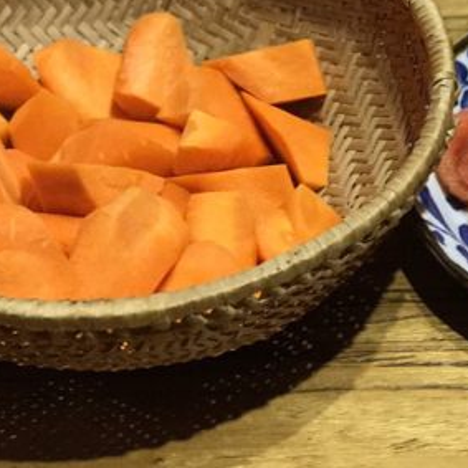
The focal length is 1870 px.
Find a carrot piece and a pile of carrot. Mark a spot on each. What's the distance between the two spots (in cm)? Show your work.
Carrot piece: at (85, 186), depth ≈ 66.4 cm
Pile of carrot: at (105, 167), depth ≈ 67.1 cm
Offset in the image plane ≈ 0.9 cm
Depth offset = 67.1 − 66.4 = 0.7 cm
Straight-line distance = √(offset in the image plane² + depth offset²) = √(0.9² + 0.7²) = 1.1 cm
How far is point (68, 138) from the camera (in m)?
0.697
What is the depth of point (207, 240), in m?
0.642
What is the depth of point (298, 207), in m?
0.668
